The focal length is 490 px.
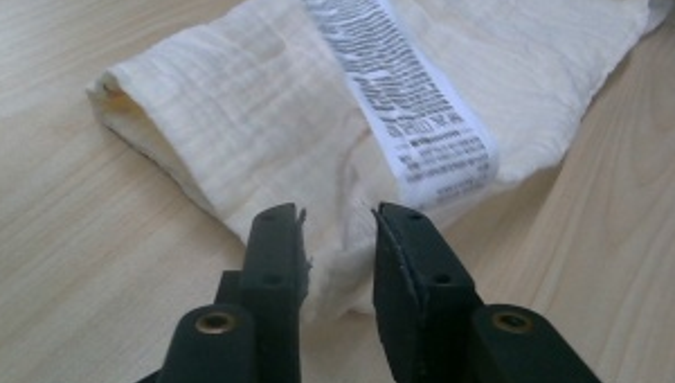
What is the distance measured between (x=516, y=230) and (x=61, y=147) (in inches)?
6.36

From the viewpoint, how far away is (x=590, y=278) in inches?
6.92

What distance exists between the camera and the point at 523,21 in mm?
250

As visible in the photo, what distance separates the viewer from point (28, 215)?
140 mm

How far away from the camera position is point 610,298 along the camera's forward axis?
172 mm

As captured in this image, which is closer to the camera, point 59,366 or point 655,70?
point 59,366

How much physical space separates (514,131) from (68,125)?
166 millimetres

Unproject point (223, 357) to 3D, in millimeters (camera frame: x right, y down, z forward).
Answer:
(-15, 21, 61)

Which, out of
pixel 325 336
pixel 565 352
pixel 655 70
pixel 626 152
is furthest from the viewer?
pixel 655 70

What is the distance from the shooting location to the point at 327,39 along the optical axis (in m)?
0.198

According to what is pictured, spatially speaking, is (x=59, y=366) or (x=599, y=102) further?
(x=599, y=102)

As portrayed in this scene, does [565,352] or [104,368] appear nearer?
[565,352]

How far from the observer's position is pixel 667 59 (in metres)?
0.281

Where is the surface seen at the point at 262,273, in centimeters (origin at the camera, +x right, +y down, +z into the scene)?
(-1.2, 1.3, 7.7)

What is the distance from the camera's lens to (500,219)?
0.183 metres

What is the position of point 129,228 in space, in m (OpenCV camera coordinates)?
(-0.065, 0.011, 0.146)

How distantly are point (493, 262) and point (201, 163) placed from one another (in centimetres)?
10.2

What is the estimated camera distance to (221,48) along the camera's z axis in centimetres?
18.0

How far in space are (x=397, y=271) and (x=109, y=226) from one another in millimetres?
100

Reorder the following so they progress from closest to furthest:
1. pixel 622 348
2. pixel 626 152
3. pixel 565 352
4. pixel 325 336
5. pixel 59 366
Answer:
1. pixel 565 352
2. pixel 59 366
3. pixel 325 336
4. pixel 622 348
5. pixel 626 152

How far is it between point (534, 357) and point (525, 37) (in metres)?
0.209

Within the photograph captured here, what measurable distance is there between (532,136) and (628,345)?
81 millimetres

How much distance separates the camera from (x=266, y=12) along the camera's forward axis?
0.657 feet
